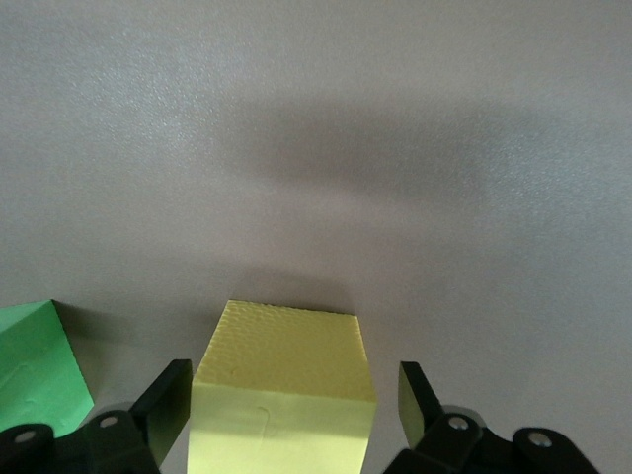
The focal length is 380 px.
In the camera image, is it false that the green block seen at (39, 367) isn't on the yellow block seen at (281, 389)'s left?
Yes

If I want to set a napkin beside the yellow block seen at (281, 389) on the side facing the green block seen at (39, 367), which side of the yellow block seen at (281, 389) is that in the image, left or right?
Left

